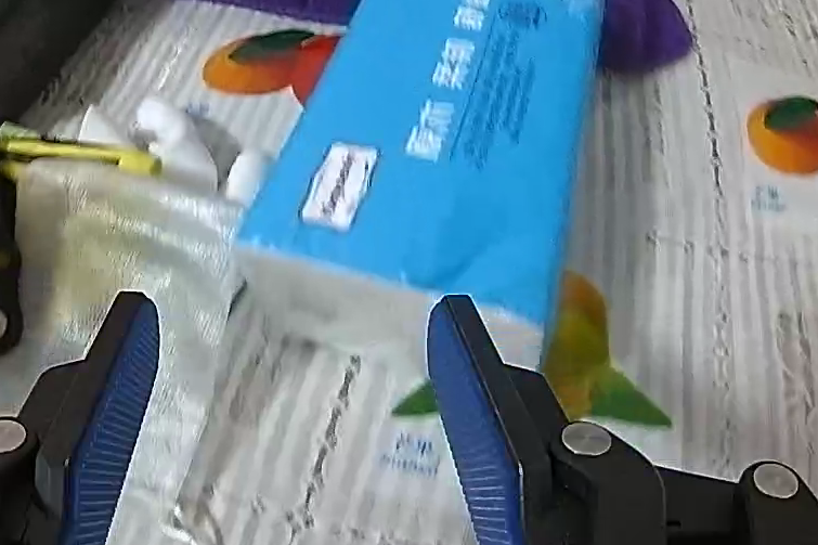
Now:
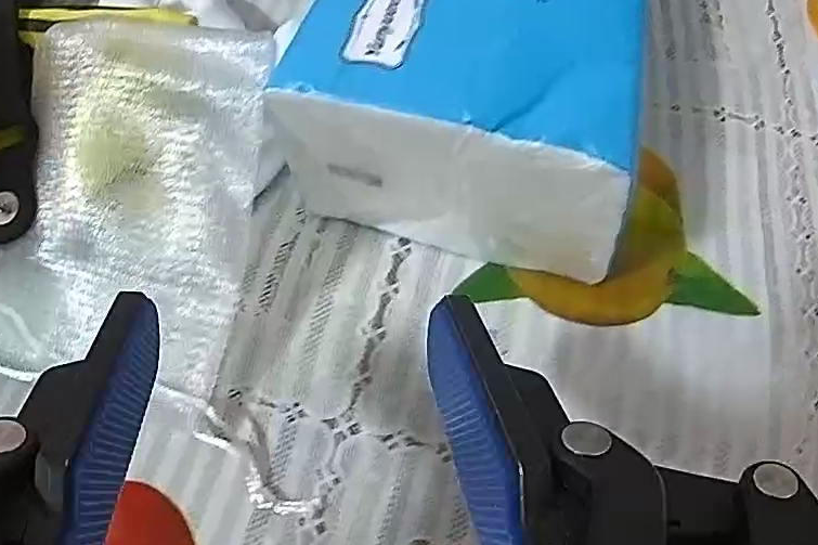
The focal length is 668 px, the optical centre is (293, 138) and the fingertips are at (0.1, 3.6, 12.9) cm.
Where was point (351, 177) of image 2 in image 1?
[308, 311]
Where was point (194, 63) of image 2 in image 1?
[169, 217]
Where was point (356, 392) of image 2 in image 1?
[310, 491]
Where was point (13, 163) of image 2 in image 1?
[1, 285]
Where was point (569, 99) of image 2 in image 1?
[495, 262]
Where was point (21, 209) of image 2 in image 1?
[10, 327]
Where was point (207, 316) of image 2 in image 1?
[177, 433]
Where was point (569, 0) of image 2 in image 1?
[504, 165]
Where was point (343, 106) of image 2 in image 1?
[299, 263]
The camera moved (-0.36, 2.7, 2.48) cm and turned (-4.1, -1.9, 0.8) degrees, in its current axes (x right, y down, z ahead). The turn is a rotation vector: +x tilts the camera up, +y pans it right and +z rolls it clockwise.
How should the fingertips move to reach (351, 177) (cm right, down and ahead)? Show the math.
Same point in image 1: (308, 311)
Lens distortion: small
Without the rotation = (308, 311) rotated by (4.1, 1.9, -0.8) degrees = (332, 261)
Shift in y = 261 - 177 = 84 px
Pixels from centre = 261 - 138 = 123 px
Depth = (focal length × move down - pixels from centre × move ahead) / shift = (668 × 2.7 - 123 × 2.48) / 84 = (1803.6 - 305.04) / 84 = 1498.56 / 84 = 17.8 cm
Right of the camera = (x - centre x) × depth / focal length = (351 - 293) × 17.8 / 668 = 1.5 cm
Down from the camera = (y - centre y) × depth / focal length = (177 - 138) × 17.8 / 668 = 1.0 cm
Offset = (right, down, depth) - fingertips = (1.5, 1.0, 17.8) - (0.1, 3.6, 12.9) = (1.4, -2.6, 4.9) cm
Between the fingers? no
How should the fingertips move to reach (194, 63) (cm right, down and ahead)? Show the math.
Same point in image 1: (169, 217)
Lens distortion: small
Without the rotation = (169, 217) rotated by (4.1, 1.9, -0.8) degrees = (193, 170)
Shift in y = 170 - 63 = 107 px
Pixels from centre = 170 - 138 = 32 px
Depth = (focal length × move down - pixels from centre × move ahead) / shift = (668 × 2.7 - 32 × 2.48) / 107 = (1803.6 - 79.36) / 107 = 1724.24 / 107 = 16.1 cm
Right of the camera = (x - centre x) × depth / focal length = (194 - 293) × 16.1 / 668 = -2.4 cm
Down from the camera = (y - centre y) × depth / focal length = (63 - 138) × 16.1 / 668 = -1.8 cm
Offset = (right, down, depth) - fingertips = (-2.4, -1.8, 16.1) - (0.1, 3.6, 12.9) = (-2.5, -5.4, 3.2) cm
Between the fingers? no
